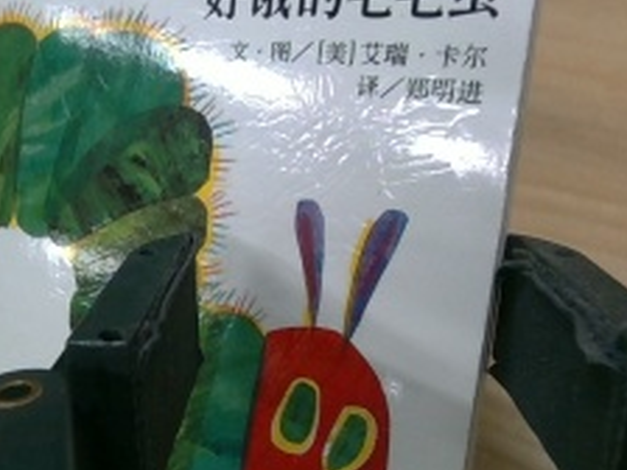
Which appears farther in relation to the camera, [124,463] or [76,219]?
[76,219]

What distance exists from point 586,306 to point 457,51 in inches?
1.43

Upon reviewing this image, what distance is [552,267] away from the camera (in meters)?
0.083

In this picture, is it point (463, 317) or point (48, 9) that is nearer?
point (463, 317)

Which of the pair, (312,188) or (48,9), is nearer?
(312,188)

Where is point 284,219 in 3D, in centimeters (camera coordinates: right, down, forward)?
(-0.4, -0.2, 9.1)

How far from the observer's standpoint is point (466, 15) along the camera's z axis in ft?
0.263

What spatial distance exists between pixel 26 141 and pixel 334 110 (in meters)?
0.065

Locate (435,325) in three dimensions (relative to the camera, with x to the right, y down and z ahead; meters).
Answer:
(0.017, 0.013, 0.084)

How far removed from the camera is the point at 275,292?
92 mm

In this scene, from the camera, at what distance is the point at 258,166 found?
0.303ft

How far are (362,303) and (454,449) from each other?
0.024m

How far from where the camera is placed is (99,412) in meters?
0.066

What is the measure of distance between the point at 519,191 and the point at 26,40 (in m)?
0.122

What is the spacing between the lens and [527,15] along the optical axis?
0.255ft

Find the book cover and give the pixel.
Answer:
(331,116)

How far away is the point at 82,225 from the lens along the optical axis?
0.359ft

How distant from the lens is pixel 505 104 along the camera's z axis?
0.259 feet
